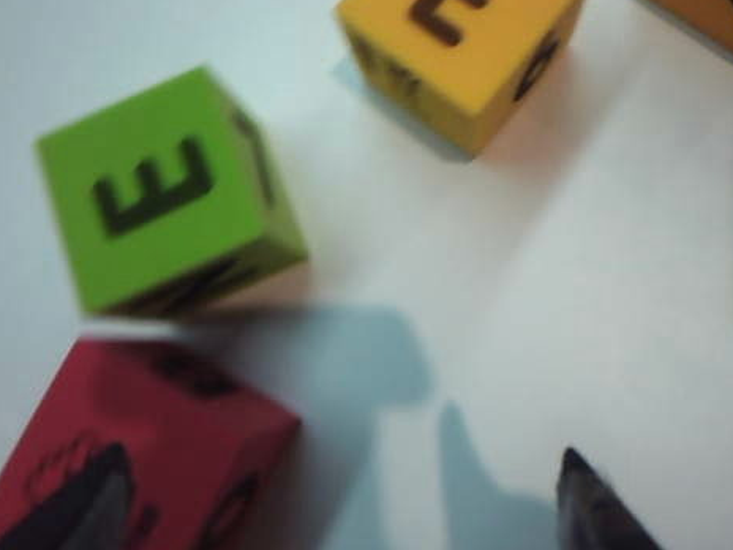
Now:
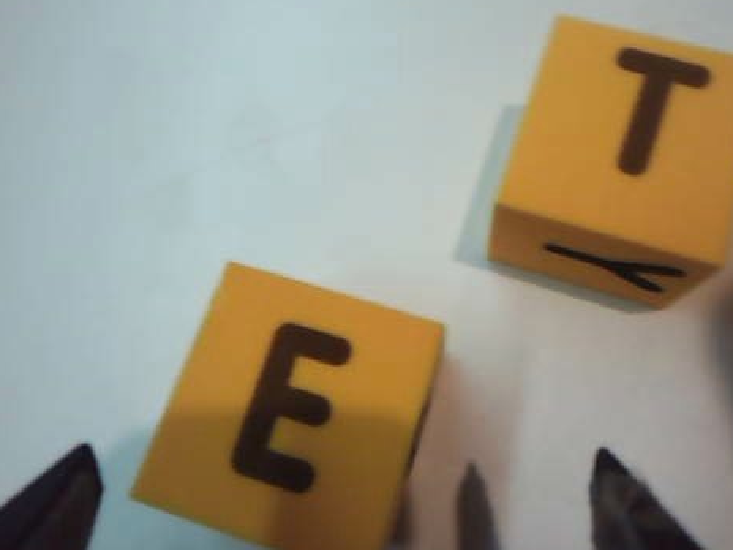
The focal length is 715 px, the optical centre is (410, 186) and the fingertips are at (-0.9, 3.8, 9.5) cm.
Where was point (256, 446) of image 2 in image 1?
[427, 9]
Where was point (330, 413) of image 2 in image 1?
[487, 3]
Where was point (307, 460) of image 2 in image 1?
[460, 28]
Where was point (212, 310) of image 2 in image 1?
out of view
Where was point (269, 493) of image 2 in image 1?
[425, 40]
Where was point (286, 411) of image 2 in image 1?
out of view
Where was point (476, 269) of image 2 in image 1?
out of view
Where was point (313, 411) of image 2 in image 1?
out of view
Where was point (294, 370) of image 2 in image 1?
out of view
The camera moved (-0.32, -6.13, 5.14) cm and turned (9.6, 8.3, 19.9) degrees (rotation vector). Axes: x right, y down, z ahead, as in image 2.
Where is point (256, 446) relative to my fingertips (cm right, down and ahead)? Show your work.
Match in image 1: (427, 9)
Lens distortion: small
Without the rotation = (427, 9) rotated by (-9.6, -8.3, -19.9) degrees = (286, 151)
Shift in y = 151 - 446 = -295 px
Pixels from centre = 151 - 186 = -35 px
Depth = (focal length * move down - pixels from centre * move ahead) / shift = (715 * (-6.13) - (-35) * 5.14) / (-295) = (-4382.95 - (-179.9)) / (-295) = -4203.05 / (-295) = 14.2 cm
Right of the camera = (x - centre x) * depth / focal length = (256 - 410) * 14.2 / 715 = -3.1 cm
Down from the camera = (y - centre y) * depth / focal length = (446 - 186) * 14.2 / 715 = 5.2 cm
Offset = (right, down, depth) - fingertips = (-3.1, 5.2, 14.2) - (-0.9, 3.8, 9.5) = (-2.2, 1.4, 4.7) cm
Between the fingers? no
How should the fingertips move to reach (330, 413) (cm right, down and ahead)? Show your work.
Match in image 1: (487, 3)
Lens distortion: small
Without the rotation = (487, 3) rotated by (-9.6, -8.3, -19.9) degrees = (340, 127)
Shift in y = 127 - 413 = -286 px
Pixels from centre = 127 - 186 = -59 px
Depth = (focal length * move down - pixels from centre * move ahead) / shift = (715 * (-6.13) - (-59) * 5.14) / (-286) = (-4382.95 - (-303.26)) / (-286) = -4079.69 / (-286) = 14.3 cm
Right of the camera = (x - centre x) * depth / focal length = (330 - 410) * 14.3 / 715 = -1.6 cm
Down from the camera = (y - centre y) * depth / focal length = (413 - 186) * 14.3 / 715 = 4.5 cm
Offset = (right, down, depth) - fingertips = (-1.6, 4.5, 14.3) - (-0.9, 3.8, 9.5) = (-0.7, 0.7, 4.8) cm
Between the fingers? no
